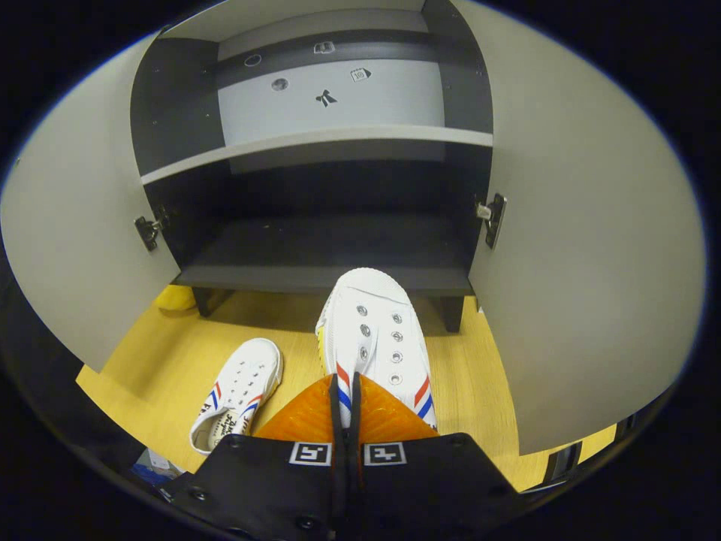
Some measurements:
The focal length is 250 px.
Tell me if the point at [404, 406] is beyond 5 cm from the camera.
yep
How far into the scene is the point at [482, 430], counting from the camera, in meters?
about 0.21 m
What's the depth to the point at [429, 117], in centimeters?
about 38 cm
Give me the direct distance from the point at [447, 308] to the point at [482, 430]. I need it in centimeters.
about 22 cm
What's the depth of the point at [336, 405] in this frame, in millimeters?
about 100 mm
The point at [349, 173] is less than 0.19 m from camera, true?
nope
